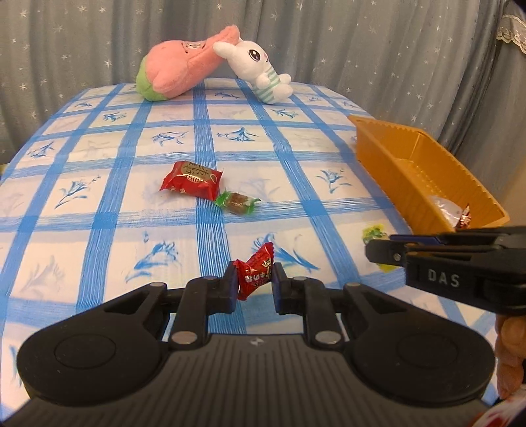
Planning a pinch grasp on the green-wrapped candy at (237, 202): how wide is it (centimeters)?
It measures about 2.3 centimeters.

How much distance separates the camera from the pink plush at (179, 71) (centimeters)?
Approximately 40.3 centimeters.

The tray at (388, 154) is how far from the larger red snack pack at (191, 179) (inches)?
It's about 9.8 inches.

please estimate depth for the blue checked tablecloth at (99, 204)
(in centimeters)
Its depth is about 24.1 centimeters.

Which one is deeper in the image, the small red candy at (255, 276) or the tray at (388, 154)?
The tray is the farther one.

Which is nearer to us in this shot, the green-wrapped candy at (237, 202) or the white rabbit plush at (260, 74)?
Looks like the green-wrapped candy.

